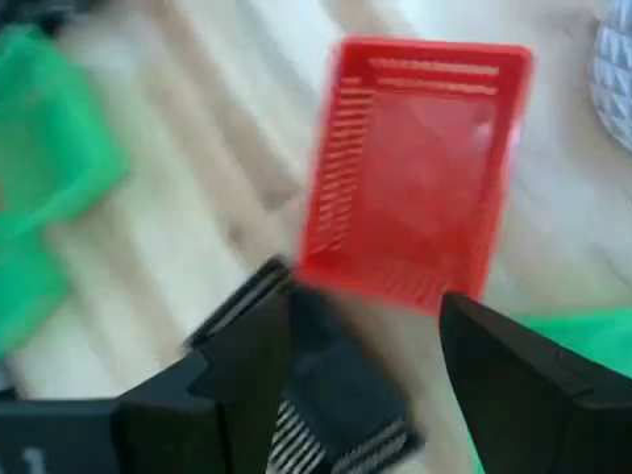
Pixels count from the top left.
Compute the norm of the vector from the red basket seen at (411, 171) to the spot at pixel (565, 352). 25 centimetres
I want to know how far the red basket seen at (411, 171) is from the camera. 31 centimetres
What's the camera depth reading for the spot at pixel (356, 399)? 33 centimetres
From the camera's point of view, is the spot at pixel (69, 245) or the spot at pixel (287, 152) farther away? the spot at pixel (69, 245)
More than 20 centimetres between the camera and the spot at pixel (331, 300)? Return a boolean. true
If I drew a straight line from the spot at pixel (69, 245) to the spot at pixel (84, 182), how long would it be? 11 centimetres
Work out how far the spot at pixel (287, 152) is from the spot at pixel (331, 300). 13 centimetres
At what distance from the camera does the spot at pixel (84, 182) appear? 37 centimetres
